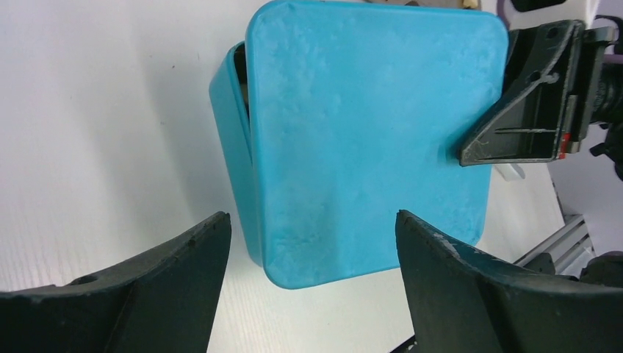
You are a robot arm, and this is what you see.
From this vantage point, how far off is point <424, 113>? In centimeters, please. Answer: It's about 21.7 centimeters away.
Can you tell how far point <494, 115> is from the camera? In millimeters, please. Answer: That's 224 millimeters.
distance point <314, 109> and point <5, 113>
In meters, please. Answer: Close to 0.201 meters.
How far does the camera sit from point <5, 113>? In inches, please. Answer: The depth is 8.0 inches.
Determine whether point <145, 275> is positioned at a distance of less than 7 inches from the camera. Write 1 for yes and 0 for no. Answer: 1
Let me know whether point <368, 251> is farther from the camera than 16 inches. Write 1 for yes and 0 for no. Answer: 0
